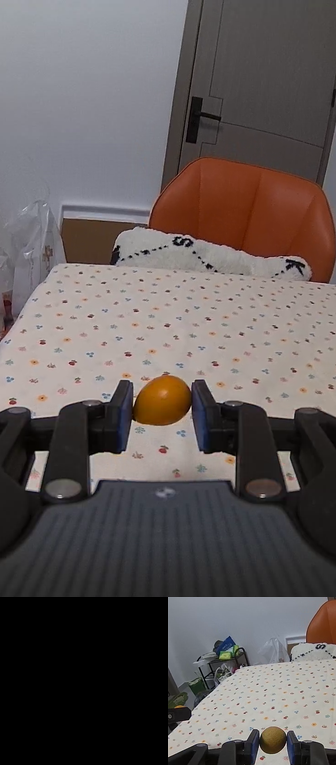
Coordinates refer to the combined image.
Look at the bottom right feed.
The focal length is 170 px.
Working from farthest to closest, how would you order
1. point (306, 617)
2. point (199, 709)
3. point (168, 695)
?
1. point (168, 695)
2. point (306, 617)
3. point (199, 709)

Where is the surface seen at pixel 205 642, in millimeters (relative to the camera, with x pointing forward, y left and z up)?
(2169, 634, 516)

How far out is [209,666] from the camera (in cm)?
225.3

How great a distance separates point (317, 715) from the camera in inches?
10.21

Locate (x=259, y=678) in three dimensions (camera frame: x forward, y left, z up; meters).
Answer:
(0.455, -0.021, 0.006)

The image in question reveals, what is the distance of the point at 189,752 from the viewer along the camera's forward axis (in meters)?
0.083

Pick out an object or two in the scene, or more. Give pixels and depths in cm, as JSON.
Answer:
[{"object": "brown round fruit", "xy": [273, 740], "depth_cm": 12.3}]

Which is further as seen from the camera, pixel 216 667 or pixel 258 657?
pixel 216 667

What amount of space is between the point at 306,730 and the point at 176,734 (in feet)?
0.897

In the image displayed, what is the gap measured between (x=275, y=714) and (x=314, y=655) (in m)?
0.482

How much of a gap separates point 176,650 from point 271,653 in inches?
65.58

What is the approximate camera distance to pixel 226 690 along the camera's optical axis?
17.95 inches

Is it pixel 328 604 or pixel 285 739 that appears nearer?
pixel 285 739

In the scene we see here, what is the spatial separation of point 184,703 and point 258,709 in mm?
2137

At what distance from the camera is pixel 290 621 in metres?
1.597

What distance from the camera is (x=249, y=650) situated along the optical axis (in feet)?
6.411

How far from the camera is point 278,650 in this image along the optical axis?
5.096ft

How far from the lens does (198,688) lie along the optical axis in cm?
212.0
